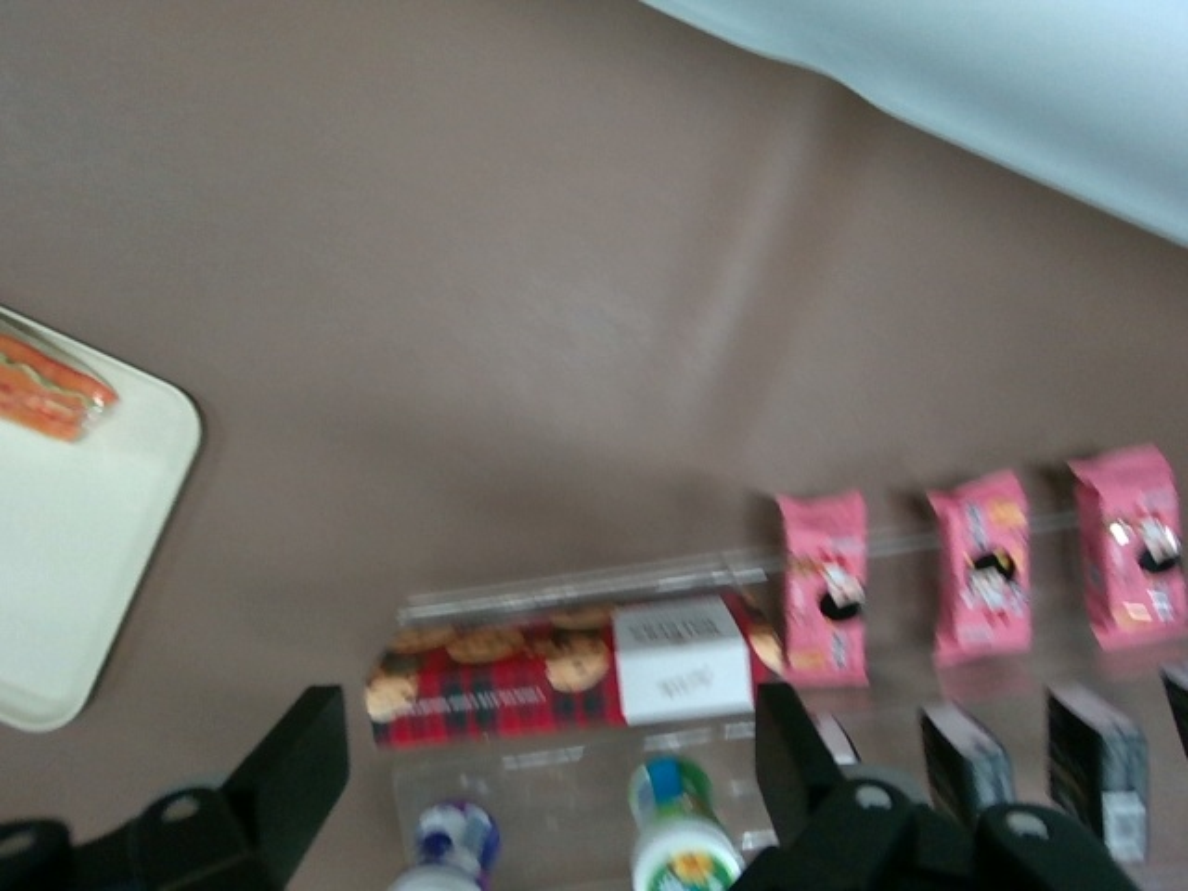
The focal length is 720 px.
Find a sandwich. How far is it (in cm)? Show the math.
Position in the image: (47, 387)
Endpoints: (27, 428), (61, 362)
Span in pixels = sqrt((61 - 27)^2 + (428 - 362)^2) = 74 px
Actual span ≈ 5.2 cm
Depth = focal length * actual span / span in pixels = 720 * 5.2 / 74 = 50.6 cm
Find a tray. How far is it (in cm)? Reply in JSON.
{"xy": [75, 557], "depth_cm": 50.4}
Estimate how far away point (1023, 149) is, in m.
0.457
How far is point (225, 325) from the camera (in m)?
0.498
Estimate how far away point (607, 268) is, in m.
0.502
